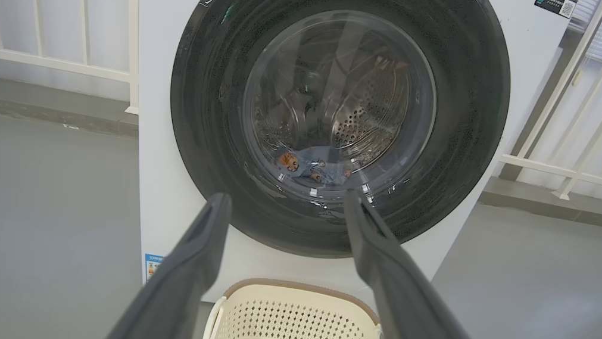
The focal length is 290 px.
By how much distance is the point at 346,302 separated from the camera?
53.9 cm

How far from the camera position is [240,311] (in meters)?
0.53

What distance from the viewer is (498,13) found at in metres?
0.36

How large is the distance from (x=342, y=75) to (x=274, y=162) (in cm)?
18.1

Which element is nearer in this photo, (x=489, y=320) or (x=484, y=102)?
(x=484, y=102)

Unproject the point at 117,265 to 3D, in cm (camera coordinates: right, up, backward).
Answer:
(-40.6, -21.2, -64.1)

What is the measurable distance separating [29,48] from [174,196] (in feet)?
3.35

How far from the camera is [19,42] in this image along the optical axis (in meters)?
0.94

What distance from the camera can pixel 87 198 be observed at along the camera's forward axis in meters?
0.80

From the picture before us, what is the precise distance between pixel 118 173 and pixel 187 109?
2.355 ft

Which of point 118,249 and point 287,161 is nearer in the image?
point 287,161

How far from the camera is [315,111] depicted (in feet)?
1.54

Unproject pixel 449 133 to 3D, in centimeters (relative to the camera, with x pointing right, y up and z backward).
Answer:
(21.4, 5.2, -41.8)

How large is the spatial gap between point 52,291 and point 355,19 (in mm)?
730

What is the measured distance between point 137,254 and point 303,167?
0.46 metres

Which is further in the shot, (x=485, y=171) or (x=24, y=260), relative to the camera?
(x=24, y=260)

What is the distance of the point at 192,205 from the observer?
0.48 meters

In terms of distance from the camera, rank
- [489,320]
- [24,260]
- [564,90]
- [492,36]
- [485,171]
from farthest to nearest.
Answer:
[564,90] > [489,320] > [24,260] > [485,171] > [492,36]

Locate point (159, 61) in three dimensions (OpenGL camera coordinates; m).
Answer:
(-0.185, 0.142, -0.365)

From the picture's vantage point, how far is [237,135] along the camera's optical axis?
1.404ft

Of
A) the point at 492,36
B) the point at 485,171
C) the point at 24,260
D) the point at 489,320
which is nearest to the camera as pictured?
the point at 492,36

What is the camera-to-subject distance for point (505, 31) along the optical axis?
0.38 metres

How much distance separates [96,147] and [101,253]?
0.54m
